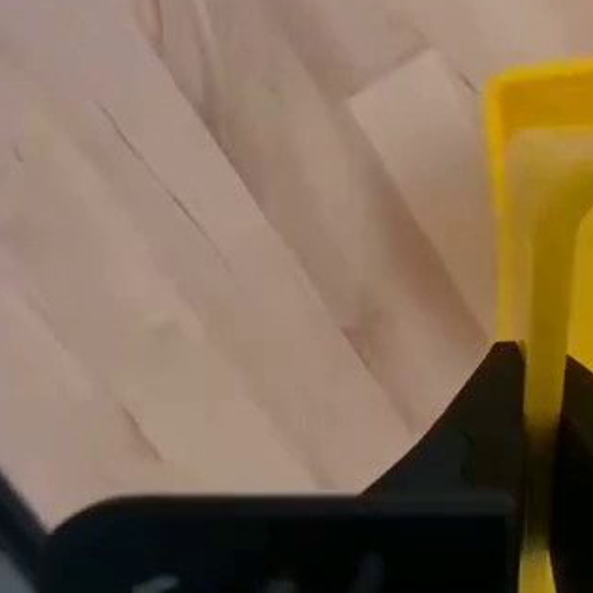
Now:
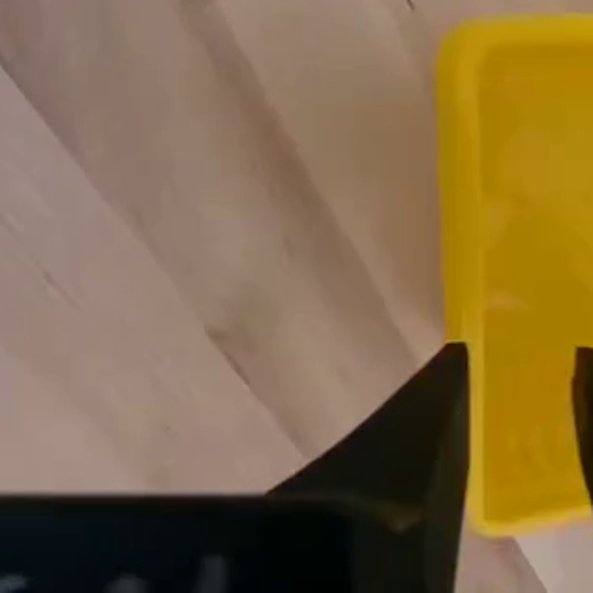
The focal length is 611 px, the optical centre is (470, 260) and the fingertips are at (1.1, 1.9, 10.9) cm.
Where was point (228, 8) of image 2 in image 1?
[353, 104]
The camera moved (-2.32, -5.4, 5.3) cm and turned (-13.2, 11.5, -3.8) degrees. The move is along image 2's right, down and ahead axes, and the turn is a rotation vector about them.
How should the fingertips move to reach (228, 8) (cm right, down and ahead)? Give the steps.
In image 1: (353, 104)
Lens distortion: small
Without the rotation = (353, 104) rotated by (13.2, -11.5, 3.8) degrees = (218, -88)
Disparity in y = -88 − 8 = -96 px
Pixels from centre = -88 − 260 = -348 px
Depth = (focal length × move down − pixels from centre × move ahead) ÷ disparity = (611 × (-5.4) − (-348) × 5.3) ÷ (-96) = (-3299.4 − (-1844.4)) ÷ (-96) = -1455 ÷ (-96) = 15.2 cm
Right of the camera = (x − centre x) × depth ÷ focal length = (228 − 470) × 15.2 ÷ 611 = -6.0 cm
Down from the camera = (y − centre y) × depth ÷ focal length = (8 − 260) × 15.2 ÷ 611 = -6.3 cm
Offset = (right, down, depth) − fingertips = (-6.0, -6.3, 15.2) − (1.1, 1.9, 10.9) = (-7.1, -8.2, 4.3) cm
If I closed now, would that point be between the fingertips? no
